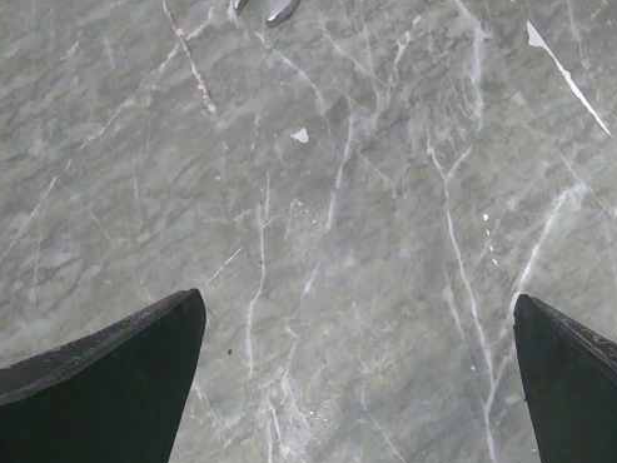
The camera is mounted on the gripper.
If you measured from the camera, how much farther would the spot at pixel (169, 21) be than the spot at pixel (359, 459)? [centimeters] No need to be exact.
11 cm farther.
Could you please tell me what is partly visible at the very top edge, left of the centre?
It is a shiny, dark silver object with rounded ends, mostly cut off by the edge of the photo.
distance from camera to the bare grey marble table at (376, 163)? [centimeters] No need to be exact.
The bare grey marble table at (376, 163) sits about 36 cm away.
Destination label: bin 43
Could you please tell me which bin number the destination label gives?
Bin 43
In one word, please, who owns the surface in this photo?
Unknown
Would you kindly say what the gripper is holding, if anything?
Nothing, it looks empty.
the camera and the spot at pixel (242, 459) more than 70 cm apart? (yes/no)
No
